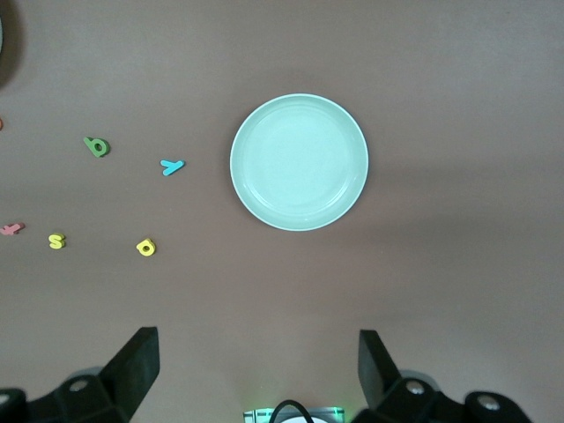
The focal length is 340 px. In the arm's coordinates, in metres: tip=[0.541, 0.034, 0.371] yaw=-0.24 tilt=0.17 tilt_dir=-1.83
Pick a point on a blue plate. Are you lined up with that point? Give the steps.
Blue plate: at (300, 153)
Going straight down, the gripper lands at: (275, 184)
Error right in the picture ≈ 0.038 m
Error up in the picture ≈ 0.045 m
Picture right, in the arm's axes = (cos(yaw), sin(yaw)) = (cos(-0.24), sin(-0.24)) = (0.971, -0.238)
Picture up, in the arm's axes = (-sin(yaw), cos(yaw)) = (0.238, 0.971)
Move = error right · picture right + error up · picture up = 0.038 · (0.971, -0.238) + 0.045 · (0.238, 0.971) = (0.048, 0.035) m
New position = tip + move = (0.541, 0.034) + (0.048, 0.035) = (0.589, 0.069) m
Distance to move = √(0.048² + 0.035²) = 0.059 m
Lined up (within 0.02 m)? 0.059 ≥ 0.02, so no
